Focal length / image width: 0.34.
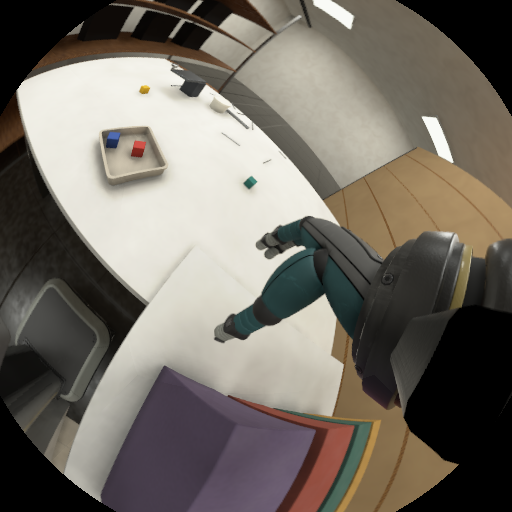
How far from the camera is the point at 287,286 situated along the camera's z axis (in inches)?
3.09

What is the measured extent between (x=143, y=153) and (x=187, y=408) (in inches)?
18.26

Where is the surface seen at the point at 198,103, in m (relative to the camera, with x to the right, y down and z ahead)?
(-0.245, -0.651, 0.521)

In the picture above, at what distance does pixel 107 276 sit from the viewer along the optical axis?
2.401 ft

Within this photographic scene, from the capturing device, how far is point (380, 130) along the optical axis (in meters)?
3.804

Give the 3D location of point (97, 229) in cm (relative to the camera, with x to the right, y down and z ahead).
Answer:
(-26.4, -4.4, 20.6)

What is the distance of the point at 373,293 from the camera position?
1.71 inches

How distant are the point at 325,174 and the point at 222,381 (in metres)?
6.030

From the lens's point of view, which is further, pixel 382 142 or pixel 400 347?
pixel 382 142

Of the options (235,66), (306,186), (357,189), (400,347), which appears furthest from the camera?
(235,66)

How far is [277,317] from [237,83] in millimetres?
6892

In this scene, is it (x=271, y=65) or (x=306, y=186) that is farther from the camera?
(x=271, y=65)

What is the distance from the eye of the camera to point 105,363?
0.552 m

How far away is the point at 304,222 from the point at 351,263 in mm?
57

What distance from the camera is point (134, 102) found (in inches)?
12.11

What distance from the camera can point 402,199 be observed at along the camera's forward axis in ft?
4.332

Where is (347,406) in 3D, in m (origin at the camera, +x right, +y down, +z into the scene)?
(0.496, 0.816, 0.609)

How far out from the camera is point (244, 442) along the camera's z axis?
2.50 inches

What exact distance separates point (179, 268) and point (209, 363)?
0.566ft

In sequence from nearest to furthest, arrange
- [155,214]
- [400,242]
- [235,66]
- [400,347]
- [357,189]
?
[400,347], [155,214], [400,242], [357,189], [235,66]

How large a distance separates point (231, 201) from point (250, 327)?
15.60 inches

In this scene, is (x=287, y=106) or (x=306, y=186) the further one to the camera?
(x=287, y=106)

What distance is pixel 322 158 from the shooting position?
545.2 centimetres
